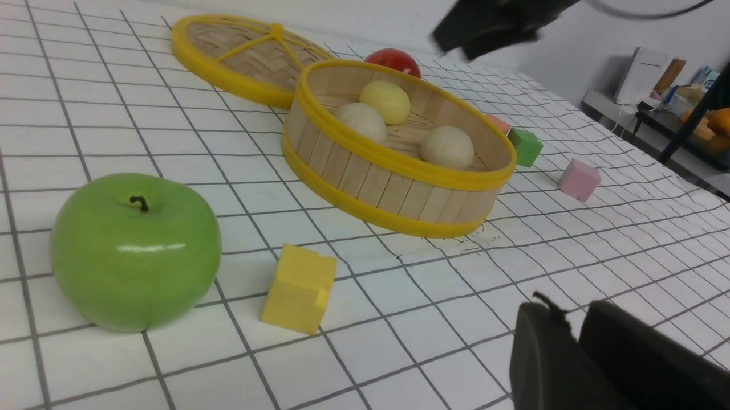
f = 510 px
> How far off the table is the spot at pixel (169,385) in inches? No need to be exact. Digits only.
0
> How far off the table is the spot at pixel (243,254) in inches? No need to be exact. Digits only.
0
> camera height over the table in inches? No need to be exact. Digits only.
9
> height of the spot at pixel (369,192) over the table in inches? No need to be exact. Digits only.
1
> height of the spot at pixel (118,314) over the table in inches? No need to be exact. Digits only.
1
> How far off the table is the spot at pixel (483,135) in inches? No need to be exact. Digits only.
2
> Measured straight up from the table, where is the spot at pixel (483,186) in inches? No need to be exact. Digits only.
2
